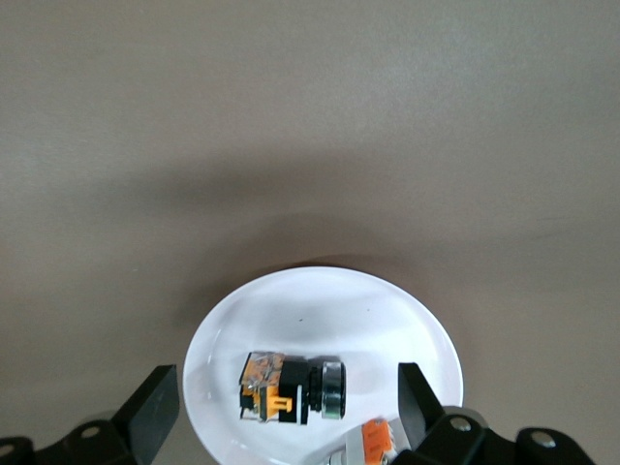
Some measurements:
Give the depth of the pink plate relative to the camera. I can't tell, because I don't see any pink plate.
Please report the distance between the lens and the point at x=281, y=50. 8.3in.
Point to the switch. x=291, y=387
